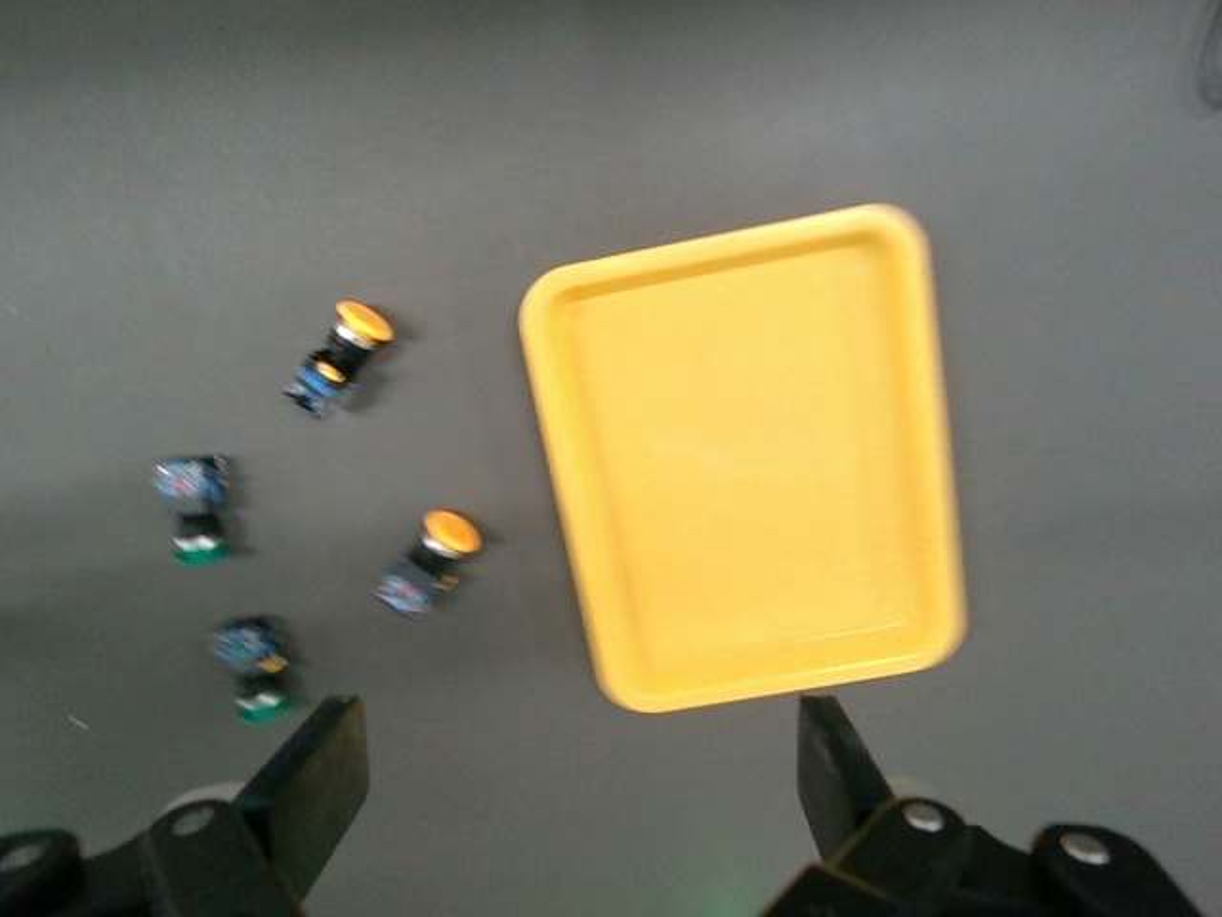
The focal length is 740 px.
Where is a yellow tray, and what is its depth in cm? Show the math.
Location: (764, 461)
Opposite edges: (557, 505), (947, 427)
Size in the image = sqrt((947 - 557)**2 + (505 - 427)**2) = 398 px
Physical size ~ 27.8 cm
Depth = focal length * physical size / size in the image = 740 * 27.8 / 398 = 51.7 cm
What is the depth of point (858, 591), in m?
0.563
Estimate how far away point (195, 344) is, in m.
0.537
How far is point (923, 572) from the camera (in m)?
0.549
